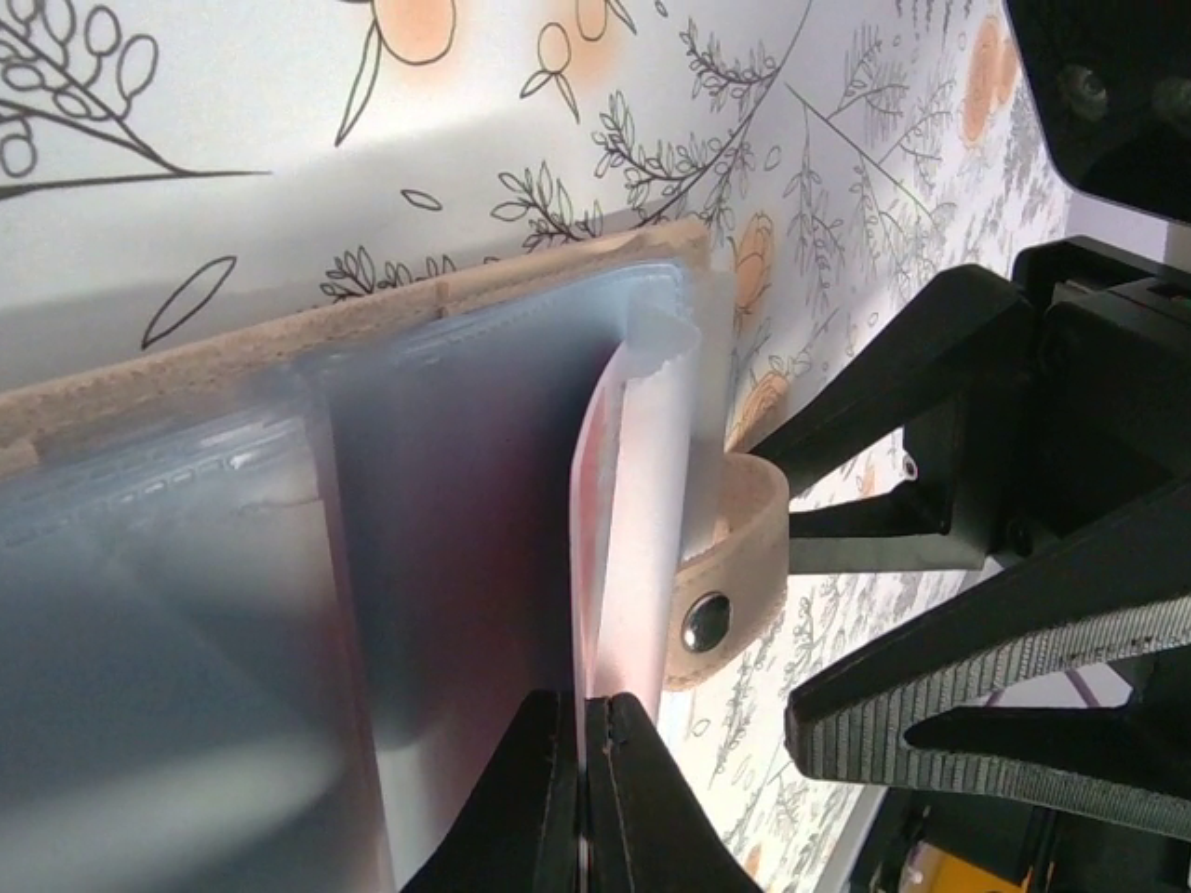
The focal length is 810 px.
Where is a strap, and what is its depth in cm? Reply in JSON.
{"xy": [732, 575], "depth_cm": 12.3}
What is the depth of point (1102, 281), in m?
0.159
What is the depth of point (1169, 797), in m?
0.118
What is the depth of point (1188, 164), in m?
0.114
